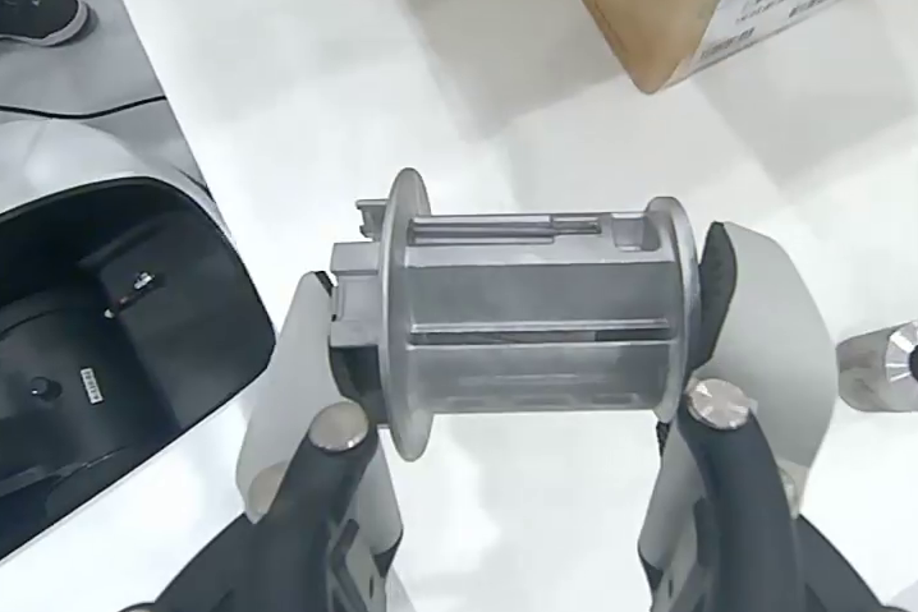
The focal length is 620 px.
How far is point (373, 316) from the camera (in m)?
0.105
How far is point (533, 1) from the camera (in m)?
0.348
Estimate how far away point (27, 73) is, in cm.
101.4
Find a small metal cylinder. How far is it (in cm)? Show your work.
Pixel: (913, 367)
Endpoints: (905, 323), (905, 412)
Size in pixels = 412 − 323 = 89 px
Real size ≈ 3.9 cm
Distance = focal length × real size / size in pixels = 620 × 3.9 / 89 = 27.2 cm
